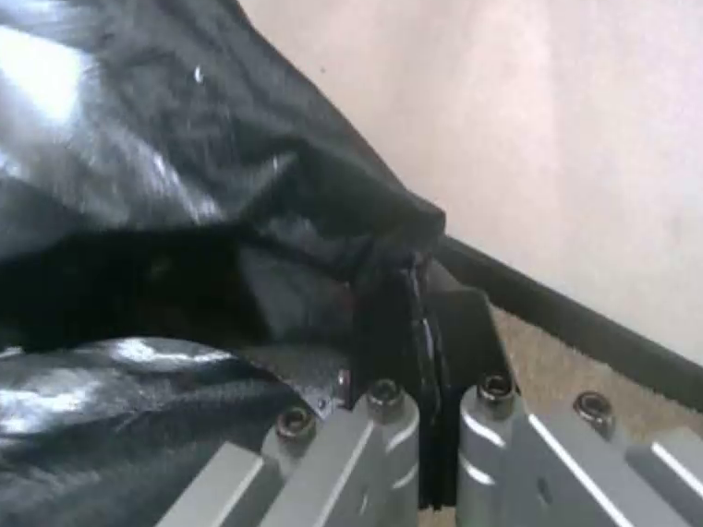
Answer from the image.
Q1. Between pixel [259, 5] and pixel [379, 138], what's the distance (cm)? A rough figure will do. Digits only.
A1. 17

Q2. Please report the distance between the lens and pixel [259, 5]. (in cm) A rough figure will do. Digits only.
A2. 49

Q3. distance camera pixel [547, 385]
(in cm) A rough figure will do. Digits only.
A3. 54

Q4. Work out how far pixel [379, 138] is from the camera's viewpoint. (in cm) A rough figure will do. Digits only.
A4. 53

Q5. What distance is pixel [533, 381] from the camera at (cm)? A rough figure will do. Digits only.
A5. 54

